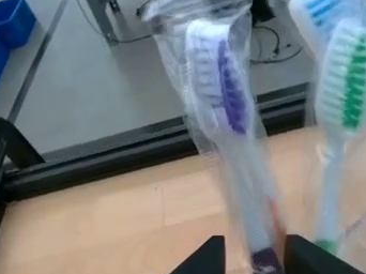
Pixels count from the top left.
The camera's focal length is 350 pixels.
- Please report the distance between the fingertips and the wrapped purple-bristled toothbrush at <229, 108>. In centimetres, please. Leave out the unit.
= 4.5
